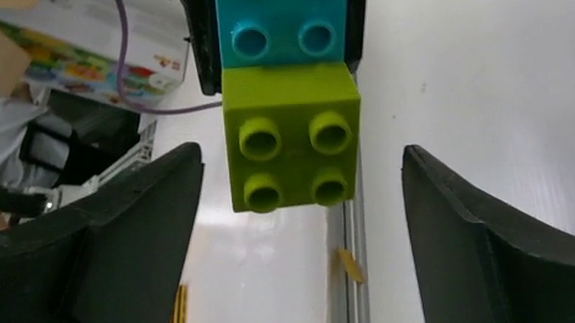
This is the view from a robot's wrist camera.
**In 3D, how far are the fingertips from the lime brick seen at (290, 115)?**
41 millimeters

